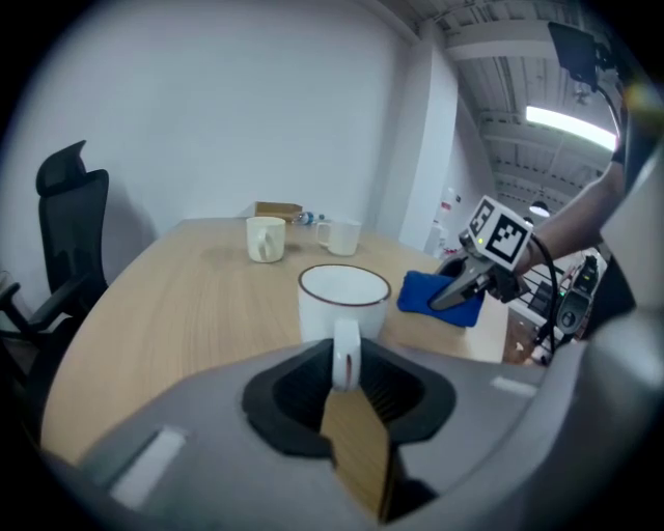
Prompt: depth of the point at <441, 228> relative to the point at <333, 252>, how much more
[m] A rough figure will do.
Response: 1.25

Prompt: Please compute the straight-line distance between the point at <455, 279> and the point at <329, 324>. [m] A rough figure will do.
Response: 0.22

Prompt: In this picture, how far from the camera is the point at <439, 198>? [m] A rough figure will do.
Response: 1.26

